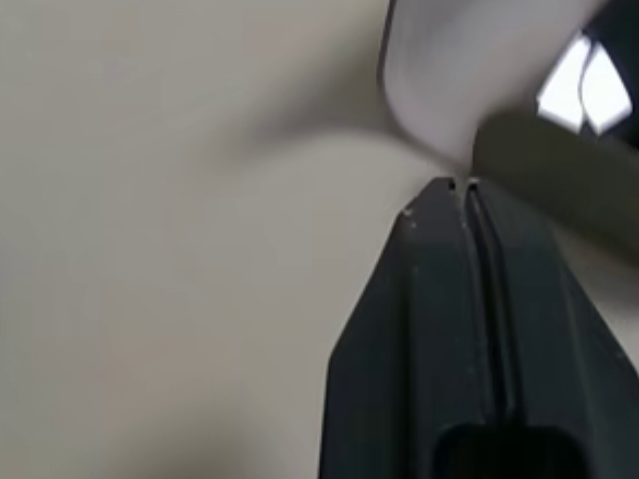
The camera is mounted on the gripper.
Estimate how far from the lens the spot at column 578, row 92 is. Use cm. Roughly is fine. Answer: 18 cm.
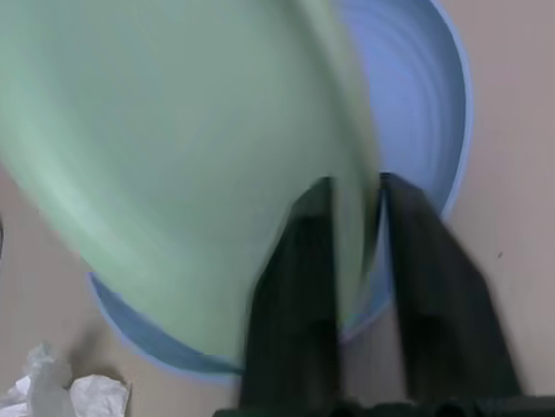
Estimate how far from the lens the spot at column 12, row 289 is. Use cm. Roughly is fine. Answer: 30 cm.
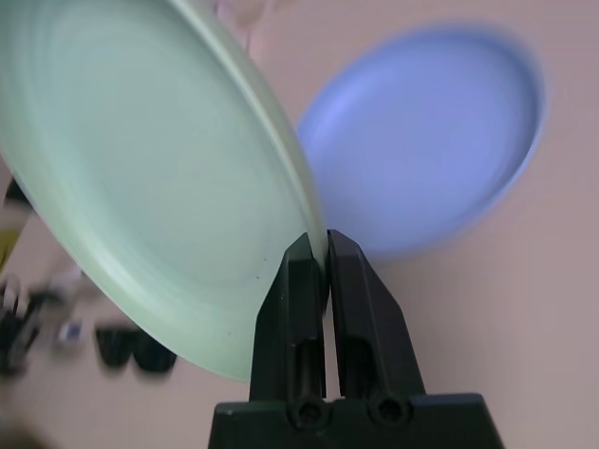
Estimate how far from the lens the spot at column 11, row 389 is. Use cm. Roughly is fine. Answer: 51 cm.
